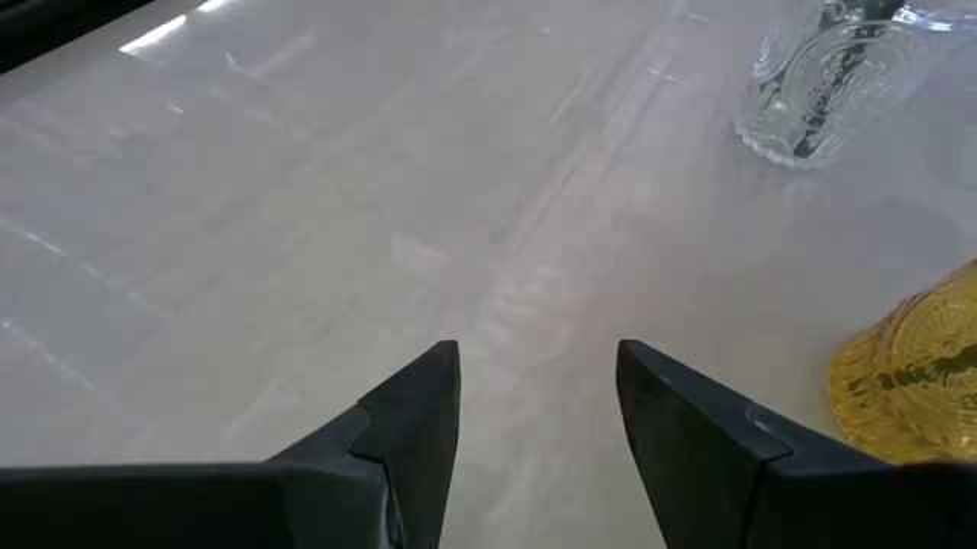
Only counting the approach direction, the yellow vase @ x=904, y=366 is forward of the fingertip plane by 1.4 in.
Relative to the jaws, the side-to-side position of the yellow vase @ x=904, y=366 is 4.5 in to the right.
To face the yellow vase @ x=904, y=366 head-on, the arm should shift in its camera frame down.
